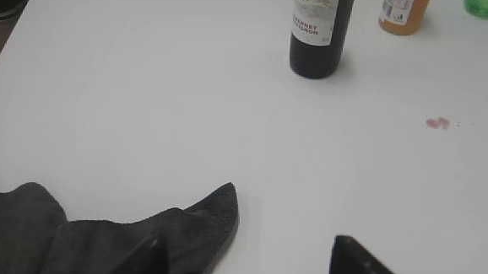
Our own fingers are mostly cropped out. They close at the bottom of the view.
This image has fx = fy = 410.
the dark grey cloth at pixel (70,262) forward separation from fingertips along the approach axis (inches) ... 5.8
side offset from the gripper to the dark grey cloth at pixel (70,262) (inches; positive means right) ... -4.9
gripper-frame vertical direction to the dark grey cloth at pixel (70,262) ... down
